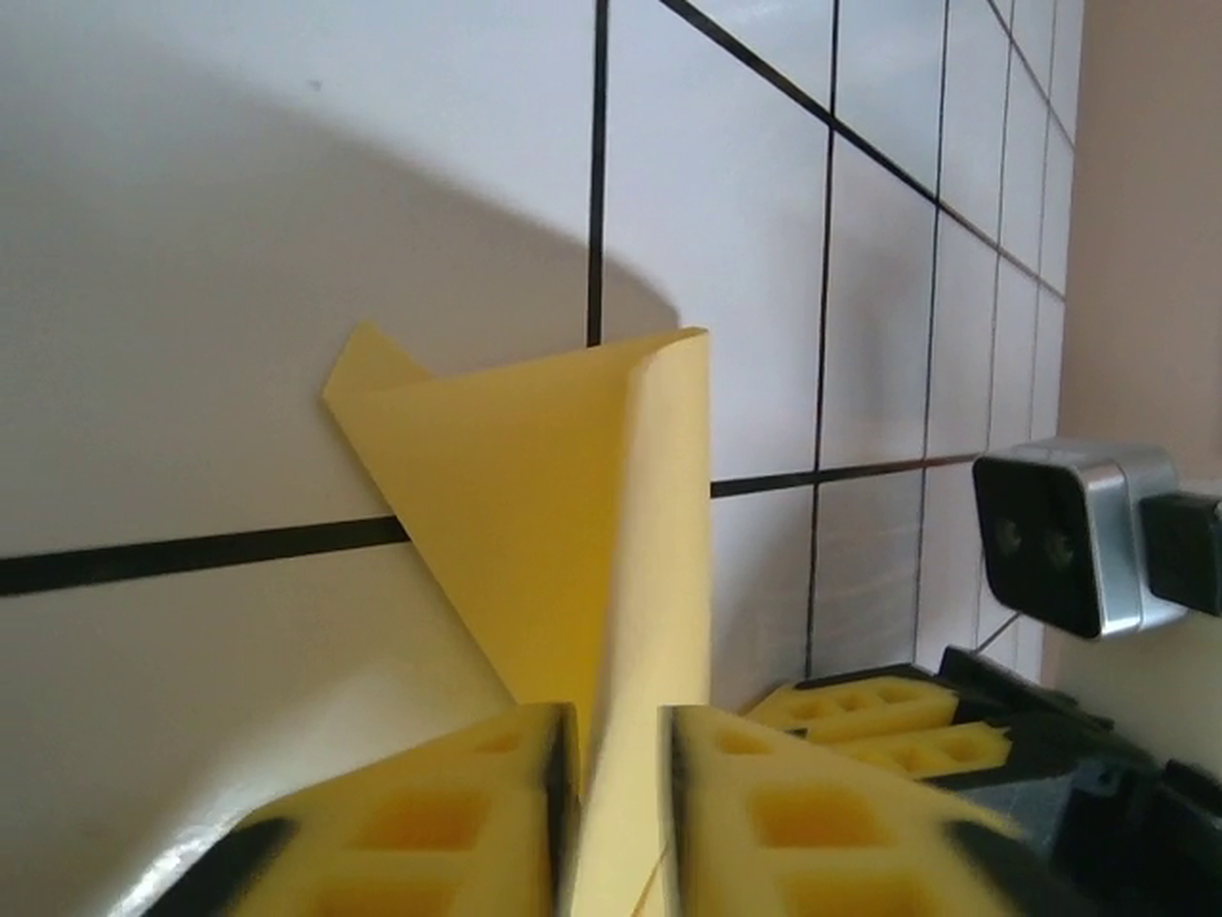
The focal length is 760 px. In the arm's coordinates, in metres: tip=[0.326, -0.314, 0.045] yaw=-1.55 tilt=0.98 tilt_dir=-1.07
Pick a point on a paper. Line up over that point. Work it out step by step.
Paper: at (545, 482)
Spot straight below the gripper: (434, 677)
Gap right in the picture ≈ 0.011 m
Gap up in the picture ≈ 0.030 m
Picture right, in the arm's axes = (cos(yaw), sin(yaw)) = (cos(-1.55), sin(-1.55)) = (0.021, -1.000)
Picture up, in the arm's axes = (-sin(yaw), cos(yaw)) = (1.000, 0.021)
Move = gap right × picture right + gap up × picture up = 0.011 × (0.021, -1.000) + 0.030 × (1.000, 0.021) = (0.030, -0.010) m
Goal = tip + move = (0.326, -0.314) + (0.030, -0.010) = (0.356, -0.324) m
Distance to move = √(0.030² + (-0.010)²) = 0.032 m
Lined up already (within 0.02 m)? 0.032 ≥ 0.02, so no
